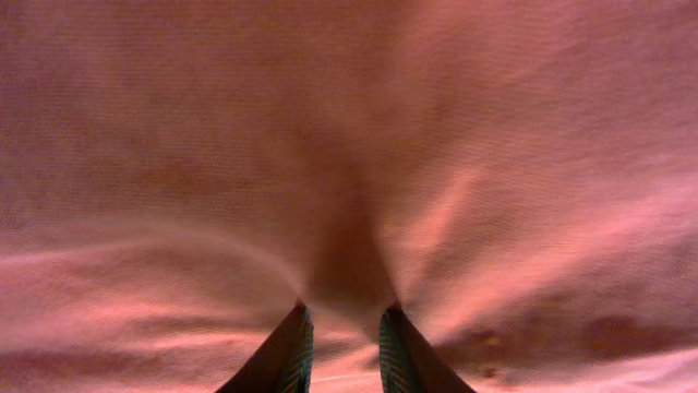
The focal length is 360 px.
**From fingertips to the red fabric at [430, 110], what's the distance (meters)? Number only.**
0.061

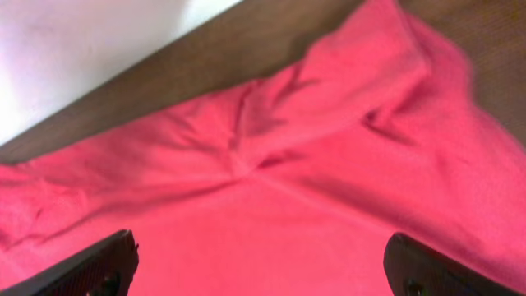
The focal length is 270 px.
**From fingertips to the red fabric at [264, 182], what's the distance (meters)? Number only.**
0.154

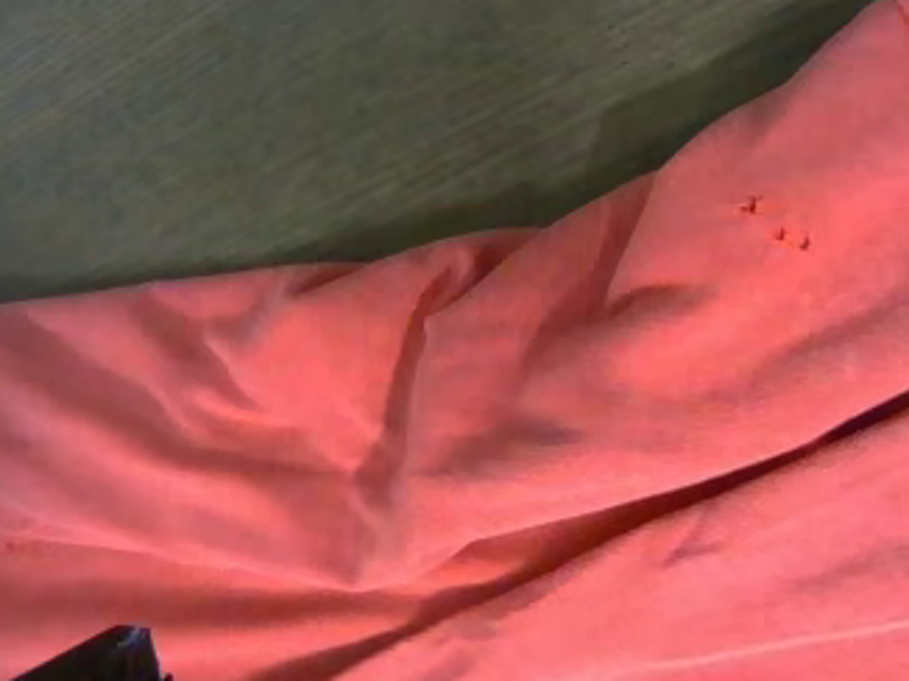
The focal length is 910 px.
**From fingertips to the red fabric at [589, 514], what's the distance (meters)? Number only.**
0.132

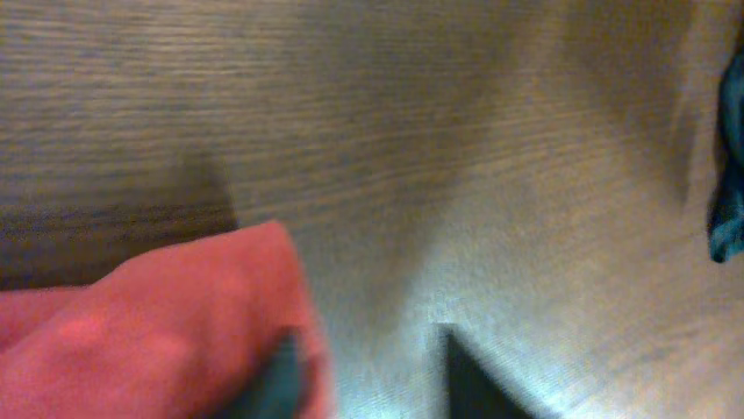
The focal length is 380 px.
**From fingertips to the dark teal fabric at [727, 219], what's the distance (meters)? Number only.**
0.384

